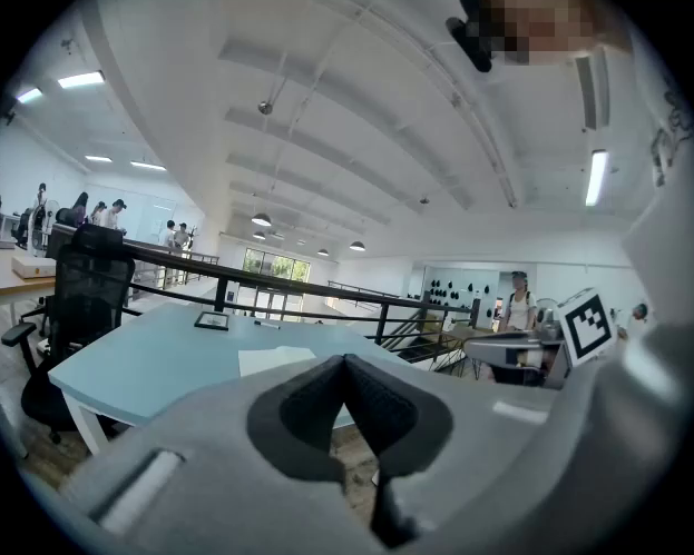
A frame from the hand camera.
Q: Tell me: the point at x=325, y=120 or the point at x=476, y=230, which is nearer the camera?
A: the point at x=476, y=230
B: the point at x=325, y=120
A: B
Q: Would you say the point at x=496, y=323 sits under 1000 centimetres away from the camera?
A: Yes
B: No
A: A
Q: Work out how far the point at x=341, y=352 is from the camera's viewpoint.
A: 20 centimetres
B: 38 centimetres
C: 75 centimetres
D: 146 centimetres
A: C
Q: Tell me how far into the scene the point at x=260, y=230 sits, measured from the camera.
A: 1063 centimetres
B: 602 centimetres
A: B
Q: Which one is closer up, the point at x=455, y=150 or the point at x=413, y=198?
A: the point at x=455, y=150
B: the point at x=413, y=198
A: A
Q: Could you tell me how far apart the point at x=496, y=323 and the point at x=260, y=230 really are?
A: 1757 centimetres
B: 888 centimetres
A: B
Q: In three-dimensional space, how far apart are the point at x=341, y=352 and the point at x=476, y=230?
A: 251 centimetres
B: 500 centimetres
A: B
